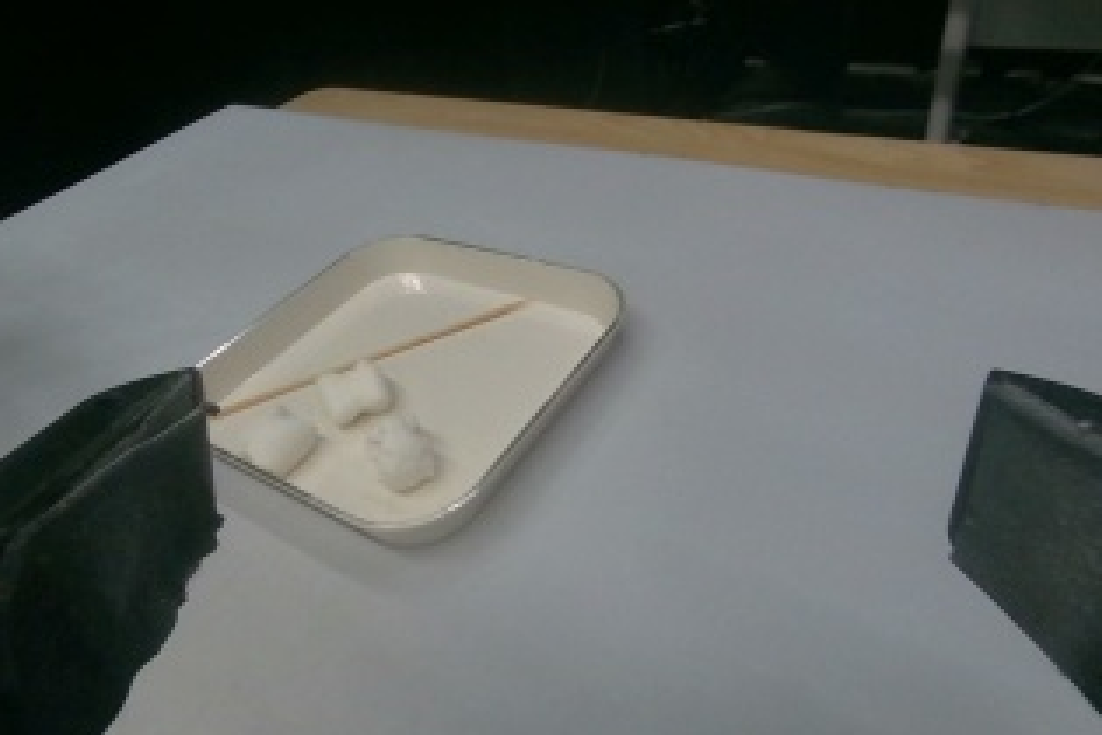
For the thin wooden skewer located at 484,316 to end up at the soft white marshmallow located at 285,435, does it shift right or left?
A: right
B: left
B
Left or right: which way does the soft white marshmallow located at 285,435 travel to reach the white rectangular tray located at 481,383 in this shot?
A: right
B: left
A
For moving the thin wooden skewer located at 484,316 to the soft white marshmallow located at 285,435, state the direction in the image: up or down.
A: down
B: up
A
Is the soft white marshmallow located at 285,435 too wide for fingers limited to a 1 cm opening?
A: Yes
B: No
A
